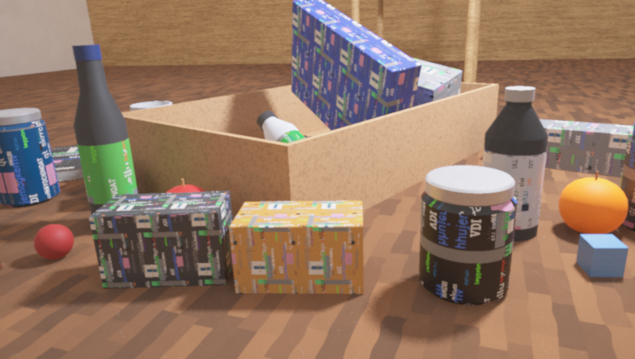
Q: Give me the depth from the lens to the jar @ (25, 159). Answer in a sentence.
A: In camera coordinates, the jar @ (25, 159) has a depth of 687 mm.
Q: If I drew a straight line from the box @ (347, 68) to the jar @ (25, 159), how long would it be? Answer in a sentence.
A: Between the box @ (347, 68) and the jar @ (25, 159), the distance is 499 mm.
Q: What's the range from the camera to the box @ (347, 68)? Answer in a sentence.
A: The box @ (347, 68) is at a depth of 740 mm.
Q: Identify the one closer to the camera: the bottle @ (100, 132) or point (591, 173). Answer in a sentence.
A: Of the bottle @ (100, 132) and point (591, 173), nearest the camera position is the bottle @ (100, 132).
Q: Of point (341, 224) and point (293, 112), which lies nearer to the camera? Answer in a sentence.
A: Between point (341, 224) and point (293, 112), the one that comes first in depth is point (341, 224).
